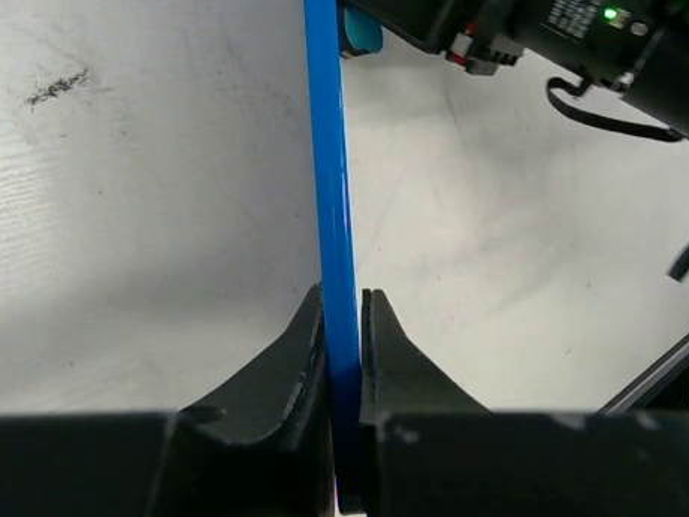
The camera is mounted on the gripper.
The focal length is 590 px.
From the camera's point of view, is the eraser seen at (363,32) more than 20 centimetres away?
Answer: yes
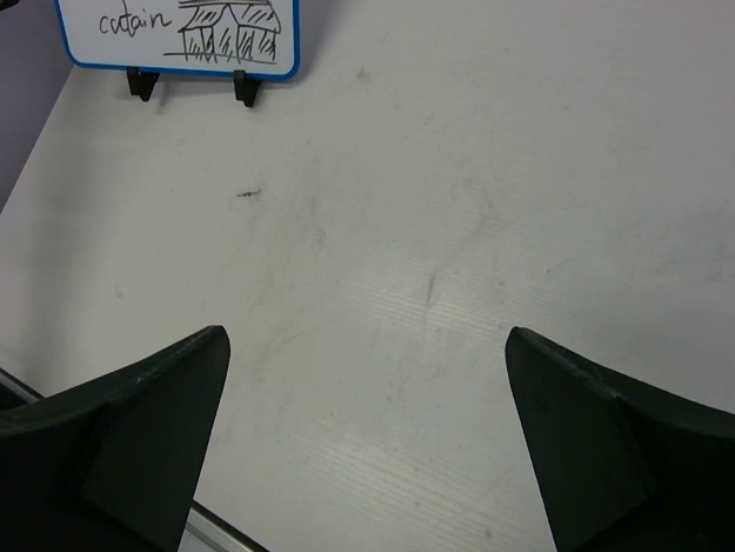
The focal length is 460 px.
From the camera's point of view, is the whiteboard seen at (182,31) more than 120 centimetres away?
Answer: no
